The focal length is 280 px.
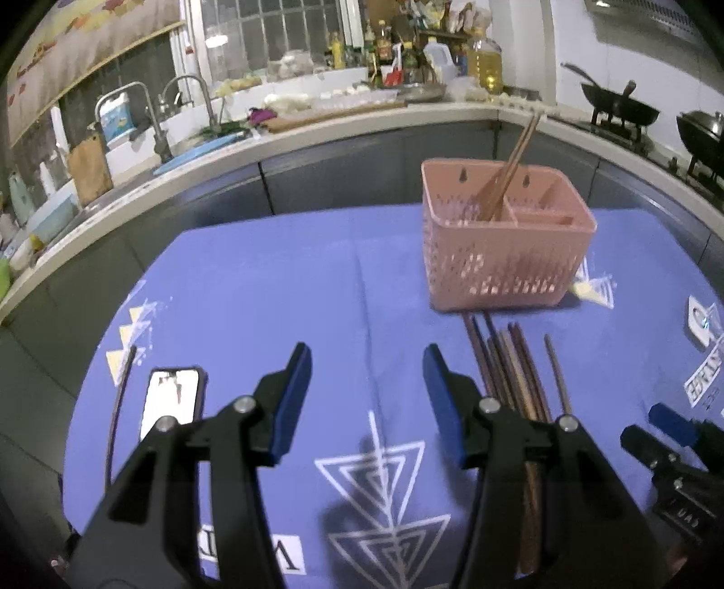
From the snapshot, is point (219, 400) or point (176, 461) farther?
point (219, 400)

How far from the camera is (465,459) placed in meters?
0.063

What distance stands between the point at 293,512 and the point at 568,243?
314mm

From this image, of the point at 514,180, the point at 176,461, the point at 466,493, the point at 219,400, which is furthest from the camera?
the point at 514,180

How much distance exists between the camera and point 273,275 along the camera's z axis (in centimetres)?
34.0

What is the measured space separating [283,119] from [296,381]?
793 mm

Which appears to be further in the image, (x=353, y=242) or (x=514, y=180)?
(x=353, y=242)

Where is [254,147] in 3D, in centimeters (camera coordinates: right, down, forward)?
(-24.5, -30.4, 52.1)

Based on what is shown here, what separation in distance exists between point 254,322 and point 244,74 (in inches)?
46.91

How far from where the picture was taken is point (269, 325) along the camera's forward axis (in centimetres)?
28.1

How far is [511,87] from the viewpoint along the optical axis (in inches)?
33.14

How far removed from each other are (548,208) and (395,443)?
0.291m

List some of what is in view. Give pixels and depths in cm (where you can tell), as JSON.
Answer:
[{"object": "counter", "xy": [317, 132], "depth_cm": 56.1}, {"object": "phone", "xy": [172, 399], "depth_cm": 20.8}, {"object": "pink basket", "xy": [502, 254], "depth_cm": 21.5}, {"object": "blue cloth", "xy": [281, 290], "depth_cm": 31.6}, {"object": "thin dark stick", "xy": [119, 399]}]

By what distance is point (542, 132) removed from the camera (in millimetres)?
610

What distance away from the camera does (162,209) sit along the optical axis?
1.646ft

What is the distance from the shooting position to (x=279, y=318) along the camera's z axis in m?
0.286

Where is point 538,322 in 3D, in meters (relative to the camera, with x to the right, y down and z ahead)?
(0.177, 0.037, 0.248)

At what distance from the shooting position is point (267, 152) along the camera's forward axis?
540mm
